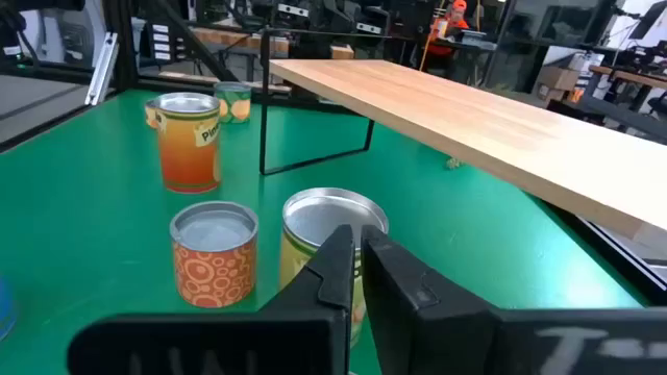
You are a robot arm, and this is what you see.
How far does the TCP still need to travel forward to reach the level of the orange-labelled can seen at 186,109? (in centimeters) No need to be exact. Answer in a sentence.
The axial distance from the jaws to the orange-labelled can seen at 186,109 is 26 cm.

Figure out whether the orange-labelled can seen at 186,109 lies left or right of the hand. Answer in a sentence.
In the photo, the orange-labelled can seen at 186,109 is found to the left of the gripper.

